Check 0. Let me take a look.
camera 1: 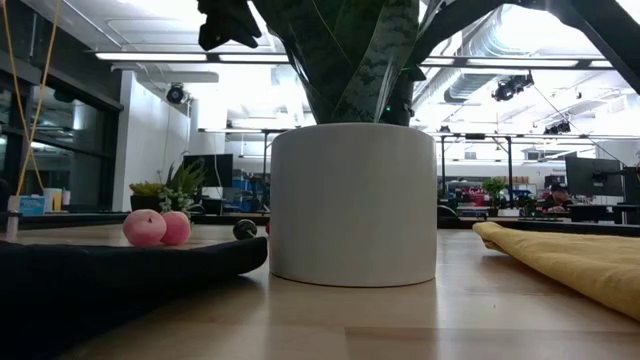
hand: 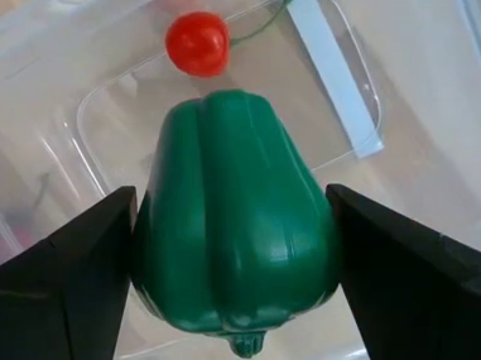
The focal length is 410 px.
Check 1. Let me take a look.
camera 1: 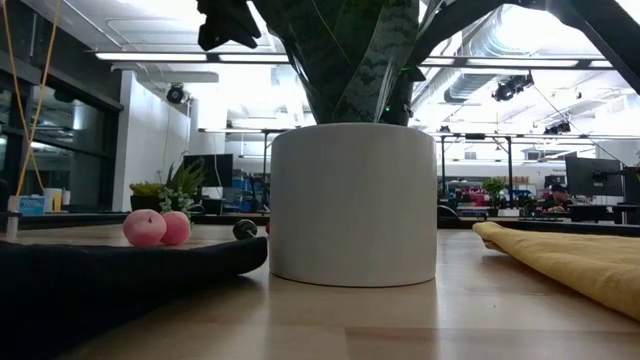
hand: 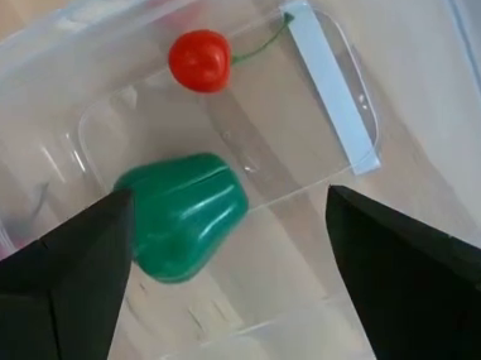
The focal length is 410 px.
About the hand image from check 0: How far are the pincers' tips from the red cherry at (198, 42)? roughly 7 centimetres
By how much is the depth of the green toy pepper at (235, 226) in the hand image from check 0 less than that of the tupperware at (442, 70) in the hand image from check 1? 10 centimetres
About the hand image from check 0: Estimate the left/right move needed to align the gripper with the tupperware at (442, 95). 10 centimetres right
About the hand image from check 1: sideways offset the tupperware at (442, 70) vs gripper 10 centimetres right
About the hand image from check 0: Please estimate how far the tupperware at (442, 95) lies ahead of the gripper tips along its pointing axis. roughly 8 centimetres
